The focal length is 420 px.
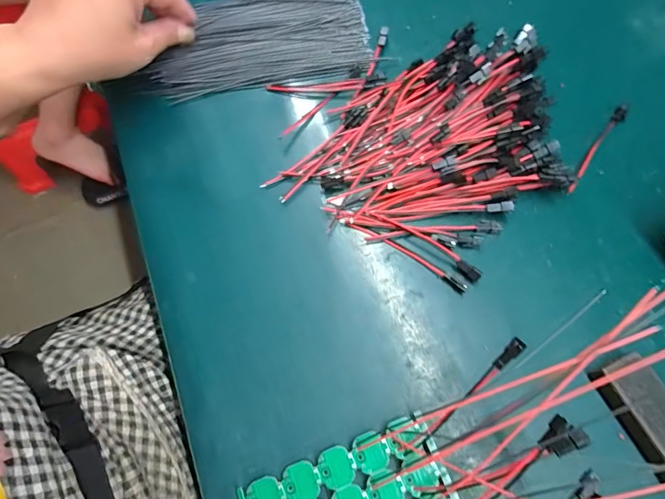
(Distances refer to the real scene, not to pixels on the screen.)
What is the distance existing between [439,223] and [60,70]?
11.25 inches

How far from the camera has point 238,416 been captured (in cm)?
27.1

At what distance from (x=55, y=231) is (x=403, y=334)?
1.189 m

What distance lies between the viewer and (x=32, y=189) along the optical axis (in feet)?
3.709

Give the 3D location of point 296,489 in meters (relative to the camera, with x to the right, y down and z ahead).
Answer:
(-0.021, 0.142, 0.247)

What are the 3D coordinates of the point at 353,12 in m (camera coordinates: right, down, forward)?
(0.019, -0.218, 0.385)

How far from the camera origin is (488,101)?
32.0cm

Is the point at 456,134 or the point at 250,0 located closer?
the point at 456,134

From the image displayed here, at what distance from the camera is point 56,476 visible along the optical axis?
238mm

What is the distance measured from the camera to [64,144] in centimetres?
99.0

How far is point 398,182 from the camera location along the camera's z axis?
12.49 inches

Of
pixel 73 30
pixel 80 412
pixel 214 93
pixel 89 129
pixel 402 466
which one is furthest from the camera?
pixel 89 129

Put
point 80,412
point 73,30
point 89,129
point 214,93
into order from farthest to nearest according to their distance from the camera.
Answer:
point 89,129
point 214,93
point 80,412
point 73,30

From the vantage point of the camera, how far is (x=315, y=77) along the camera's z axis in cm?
36.5

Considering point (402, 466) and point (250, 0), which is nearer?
point (402, 466)

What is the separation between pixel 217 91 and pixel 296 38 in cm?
8.6

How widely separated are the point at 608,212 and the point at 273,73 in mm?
295

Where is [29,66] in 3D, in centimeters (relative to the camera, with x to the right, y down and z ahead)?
(-19.8, -11.9, 27.3)

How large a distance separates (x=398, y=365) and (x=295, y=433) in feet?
0.262

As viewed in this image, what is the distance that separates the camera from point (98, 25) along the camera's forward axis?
0.929 feet

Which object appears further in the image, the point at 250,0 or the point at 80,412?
the point at 250,0

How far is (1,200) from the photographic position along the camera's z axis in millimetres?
1140

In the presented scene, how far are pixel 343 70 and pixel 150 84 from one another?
0.166 meters
